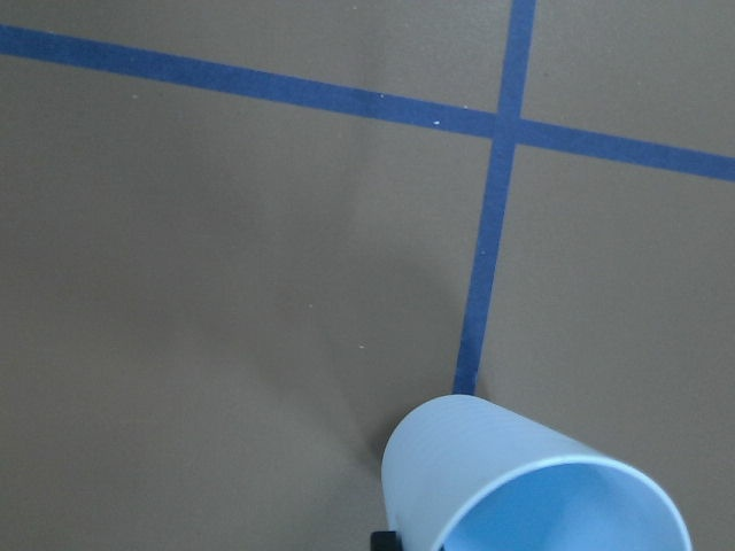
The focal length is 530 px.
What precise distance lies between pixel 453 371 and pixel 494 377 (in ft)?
0.060

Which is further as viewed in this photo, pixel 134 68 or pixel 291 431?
pixel 291 431

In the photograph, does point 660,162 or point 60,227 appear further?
point 660,162

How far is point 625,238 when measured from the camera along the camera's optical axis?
22.6 cm

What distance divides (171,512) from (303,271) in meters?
0.110

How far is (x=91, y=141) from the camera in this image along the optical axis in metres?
0.193

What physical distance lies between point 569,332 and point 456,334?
0.050 m

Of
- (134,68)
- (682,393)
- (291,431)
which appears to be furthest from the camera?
(682,393)

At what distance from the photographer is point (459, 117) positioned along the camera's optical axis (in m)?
0.211

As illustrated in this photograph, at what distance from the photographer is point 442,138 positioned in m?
0.211

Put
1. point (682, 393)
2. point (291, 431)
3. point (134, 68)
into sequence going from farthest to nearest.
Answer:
point (682, 393) > point (291, 431) > point (134, 68)

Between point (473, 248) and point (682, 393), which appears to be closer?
point (473, 248)

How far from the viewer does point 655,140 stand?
0.224m

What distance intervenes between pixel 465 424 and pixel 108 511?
143mm

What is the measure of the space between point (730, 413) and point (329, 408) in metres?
0.185

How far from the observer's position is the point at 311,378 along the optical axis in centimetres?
21.4

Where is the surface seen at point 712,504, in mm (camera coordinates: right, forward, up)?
(161, 248, -106)

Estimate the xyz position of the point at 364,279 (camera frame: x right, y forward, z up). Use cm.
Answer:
(-0.1, 21.2, -0.1)

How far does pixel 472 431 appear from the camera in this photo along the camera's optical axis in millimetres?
187

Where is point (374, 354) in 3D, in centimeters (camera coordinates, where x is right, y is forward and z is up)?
(0.3, 21.6, -3.1)

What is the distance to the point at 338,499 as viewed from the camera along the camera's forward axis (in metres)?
0.221

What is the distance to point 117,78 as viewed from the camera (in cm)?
19.2

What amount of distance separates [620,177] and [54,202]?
22.2 cm
